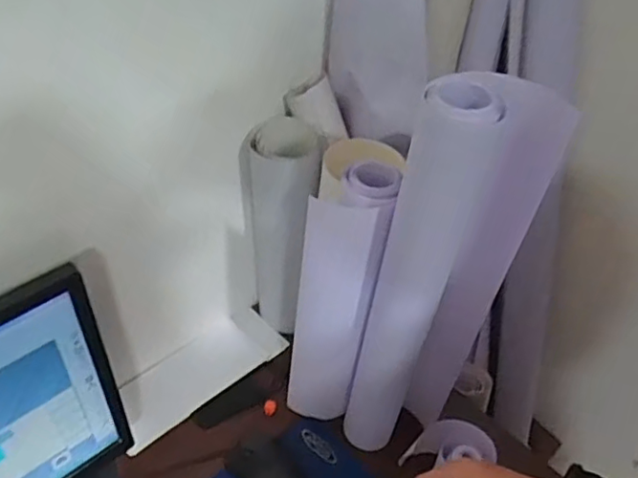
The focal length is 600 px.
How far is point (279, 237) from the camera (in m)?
0.748
